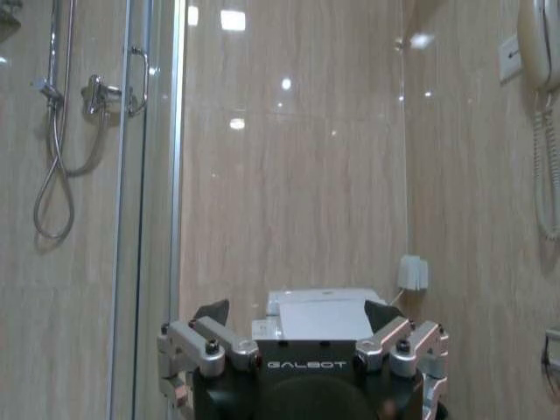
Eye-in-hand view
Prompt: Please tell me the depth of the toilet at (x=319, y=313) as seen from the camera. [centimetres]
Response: Estimated at 93.8 cm.

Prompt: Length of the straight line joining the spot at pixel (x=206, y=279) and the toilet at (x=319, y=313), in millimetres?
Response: About 548 mm, straight-line.

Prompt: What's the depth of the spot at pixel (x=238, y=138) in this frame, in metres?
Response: Looks like 1.311 m.

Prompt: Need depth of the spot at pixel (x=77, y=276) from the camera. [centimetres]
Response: Approximately 114.8 cm.

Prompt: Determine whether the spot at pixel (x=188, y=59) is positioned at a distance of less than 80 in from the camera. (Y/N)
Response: Y

